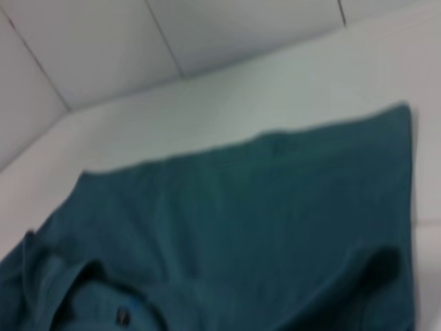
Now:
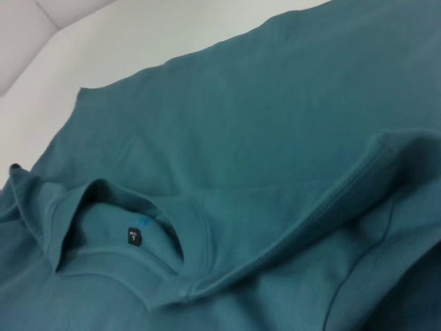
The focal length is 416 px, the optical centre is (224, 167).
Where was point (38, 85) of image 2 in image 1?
[42, 162]
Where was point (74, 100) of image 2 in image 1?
[75, 181]
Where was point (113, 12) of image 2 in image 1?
[123, 101]
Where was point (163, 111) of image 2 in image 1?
[157, 206]
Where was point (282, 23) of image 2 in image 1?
[272, 139]
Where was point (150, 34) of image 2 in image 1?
[154, 129]
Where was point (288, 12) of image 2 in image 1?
[277, 131]
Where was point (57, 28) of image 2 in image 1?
[68, 110]
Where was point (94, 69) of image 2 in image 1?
[97, 154]
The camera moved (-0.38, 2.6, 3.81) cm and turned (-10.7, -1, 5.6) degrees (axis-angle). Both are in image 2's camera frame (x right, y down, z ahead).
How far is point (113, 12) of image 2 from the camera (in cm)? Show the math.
Same point in image 1: (123, 101)
Lens distortion: small
Corrected for the turn = (123, 101) rotated by (10.7, 1, -5.6) degrees = (116, 29)
Disparity in y = 29 - 12 = 17 px
Pixels from centre = 29 - 167 = -138 px
Depth = (focal length * move down - pixels from centre * move ahead) / disparity = (416 * 2.6 - (-138) * 3.81) / 17 = (1081.6 - (-525.78)) / 17 = 1607.38 / 17 = 94.6 cm
